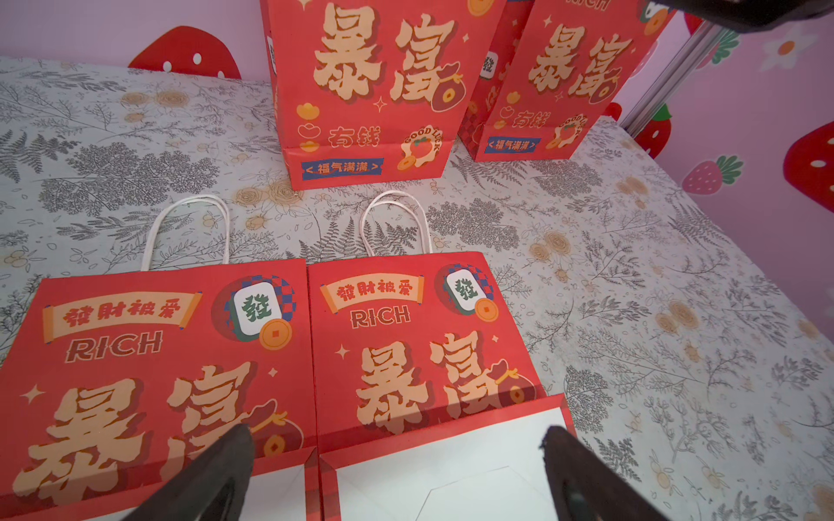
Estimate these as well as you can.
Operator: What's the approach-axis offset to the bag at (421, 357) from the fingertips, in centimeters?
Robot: 15 centimeters
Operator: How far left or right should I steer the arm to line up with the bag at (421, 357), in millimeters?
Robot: right 13 millimeters
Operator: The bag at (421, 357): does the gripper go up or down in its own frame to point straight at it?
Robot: down
